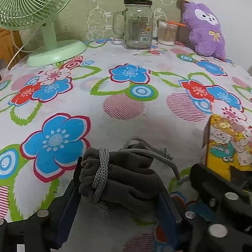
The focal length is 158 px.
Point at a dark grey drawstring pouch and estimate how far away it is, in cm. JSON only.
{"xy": [121, 176], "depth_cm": 9.9}
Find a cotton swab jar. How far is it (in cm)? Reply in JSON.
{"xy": [166, 32], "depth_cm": 36.7}
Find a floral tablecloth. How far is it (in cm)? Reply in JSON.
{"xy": [127, 97], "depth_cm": 21.0}
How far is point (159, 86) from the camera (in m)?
0.230
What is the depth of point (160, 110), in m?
0.191
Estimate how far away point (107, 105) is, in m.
0.200
